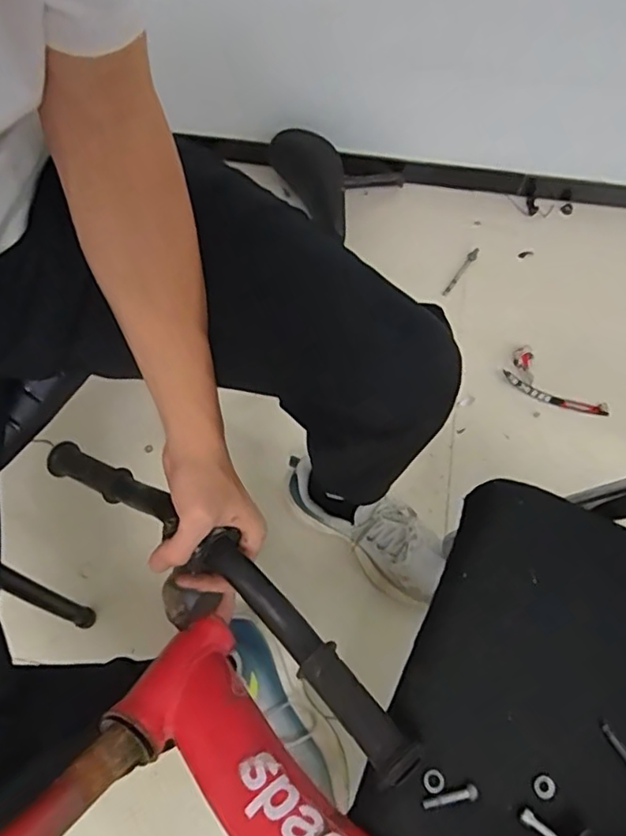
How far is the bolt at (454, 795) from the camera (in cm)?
36.1
